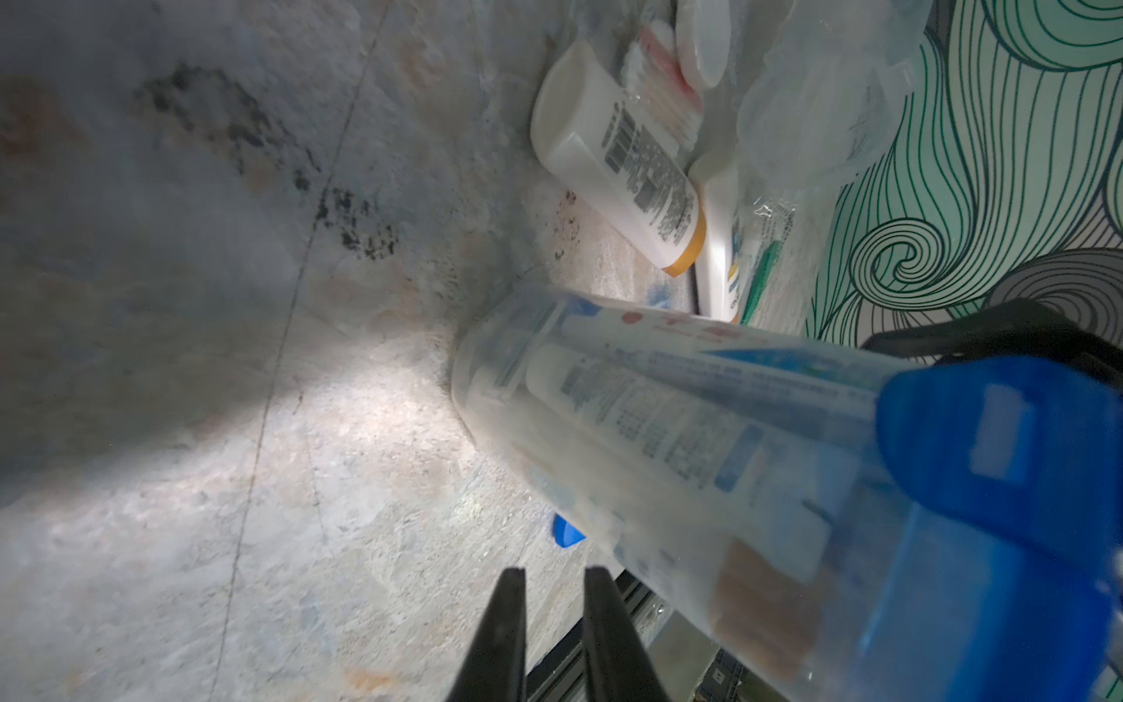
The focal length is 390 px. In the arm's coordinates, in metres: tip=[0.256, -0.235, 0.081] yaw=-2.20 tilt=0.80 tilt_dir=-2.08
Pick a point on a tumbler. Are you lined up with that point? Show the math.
Tumbler: at (638, 424)
Spot straight below the gripper: (407, 452)
Error right in the picture ≈ 0.020 m
Error up in the picture ≈ 0.035 m
Picture right, in the arm's axes = (cos(yaw), sin(yaw)) = (cos(-2.20), sin(-2.20)) = (-0.589, -0.808)
Picture up, in the arm's axes = (-sin(yaw), cos(yaw)) = (0.808, -0.589)
Move = error right · picture right + error up · picture up = 0.020 · (-0.589, -0.808) + 0.035 · (0.808, -0.589) = (0.017, -0.037) m
New position = tip + move = (0.256, -0.235) + (0.017, -0.037) = (0.273, -0.272) m
Length of the move = √(0.017² + (-0.037)²) = 0.041 m
Lined up (within 0.02 m)? 0.041 ≥ 0.02, so no
